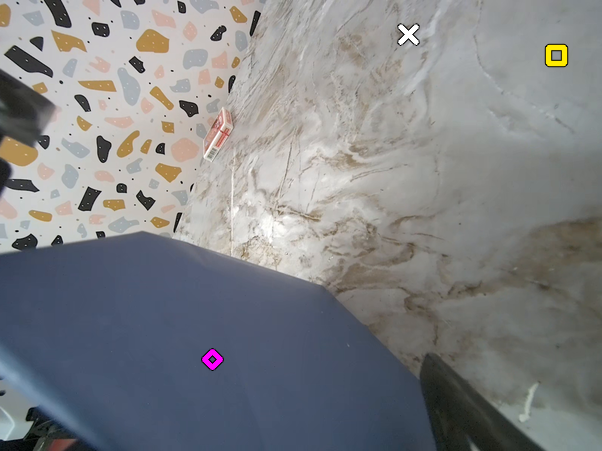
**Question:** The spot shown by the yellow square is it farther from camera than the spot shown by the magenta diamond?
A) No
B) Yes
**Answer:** B

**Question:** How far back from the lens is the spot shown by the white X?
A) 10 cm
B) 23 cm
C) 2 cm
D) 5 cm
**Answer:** B

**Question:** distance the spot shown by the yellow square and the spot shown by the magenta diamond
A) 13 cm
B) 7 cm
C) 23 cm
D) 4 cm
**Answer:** C

